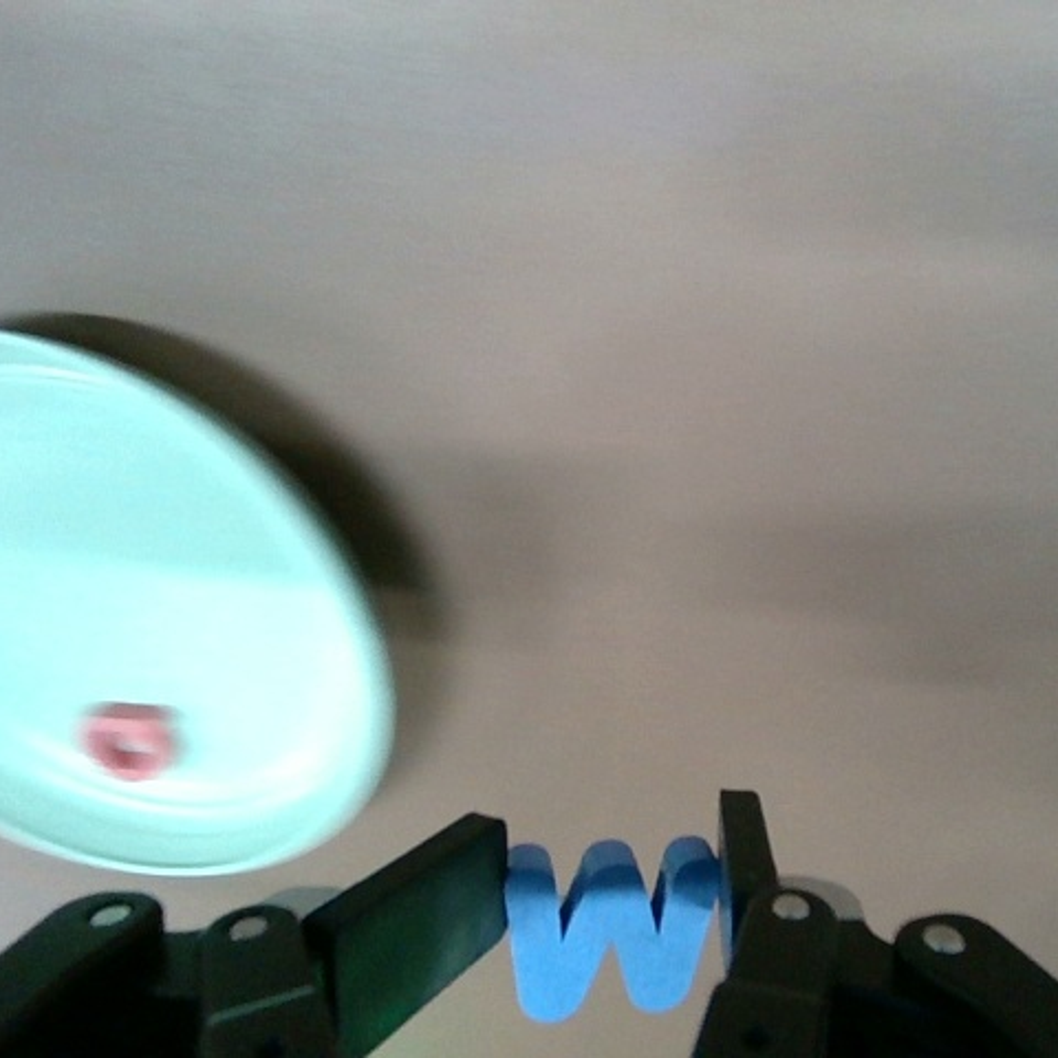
In reality, the red letter near (131, 741) is 3.5 cm wide.
Seen from the camera, the plate near (126, 530) lies at a depth of 26.9 cm.
